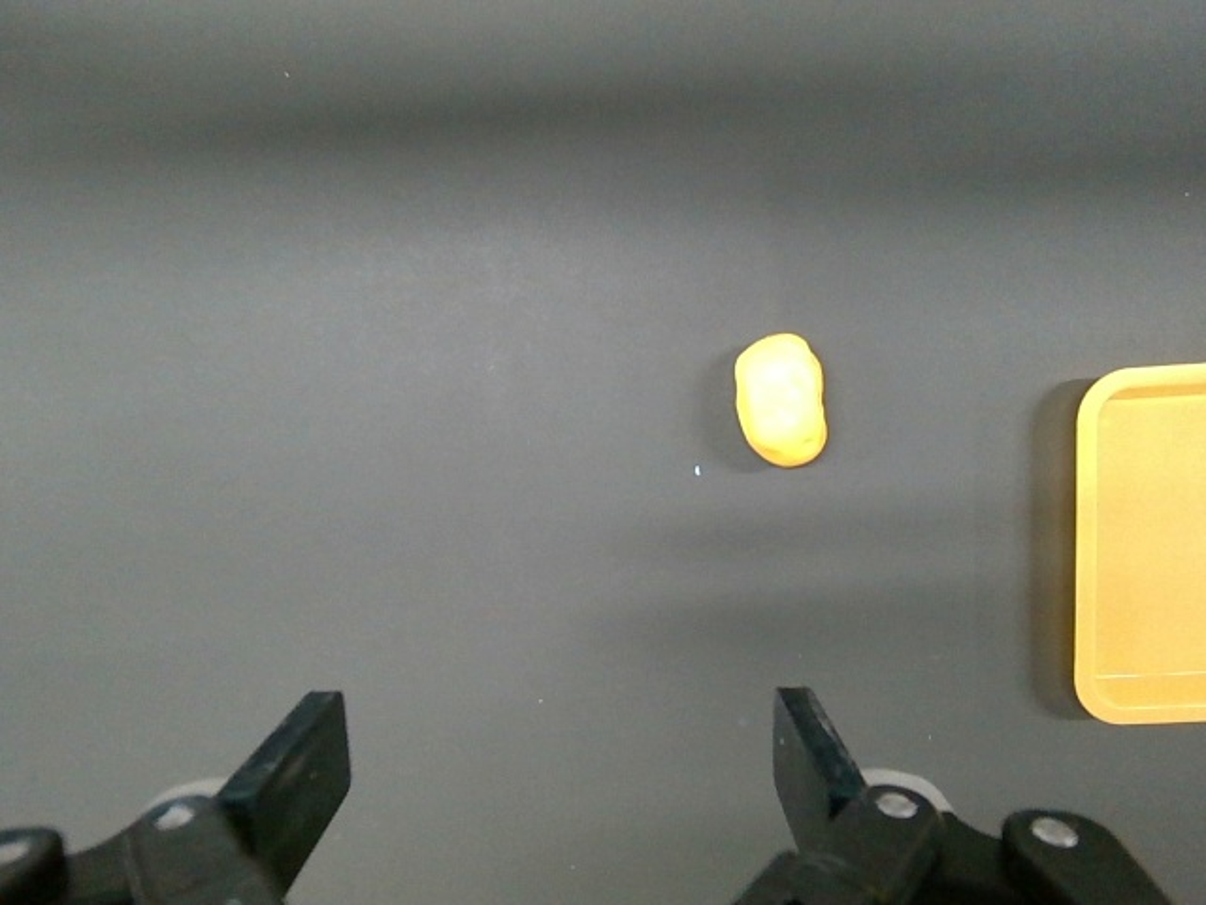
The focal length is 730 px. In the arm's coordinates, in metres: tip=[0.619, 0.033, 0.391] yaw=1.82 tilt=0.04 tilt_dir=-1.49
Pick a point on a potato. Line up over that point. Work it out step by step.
Potato: pixel (781, 400)
Spot straight below the gripper: (617, 500)
Error right in the picture ~ 0.115 m
Error up in the picture ~ 0.074 m
Picture right, in the arm's axes = (cos(yaw), sin(yaw)) = (cos(1.82), sin(1.82)) = (-0.247, 0.969)
Picture up, in the arm's axes = (-sin(yaw), cos(yaw)) = (-0.969, -0.247)
Move = error right * picture right + error up * picture up = 0.115 * (-0.247, 0.969) + 0.074 * (-0.969, -0.247) = (-0.100, 0.093) m
Goal = tip + move = (0.619, 0.033) + (-0.100, 0.093) = (0.519, 0.126) m
Length of the move = sqrt((-0.100)**2 + 0.093**2) = 0.137 m
Lined up before the move (within 0.02 m)? 0.137 >= 0.02, so no
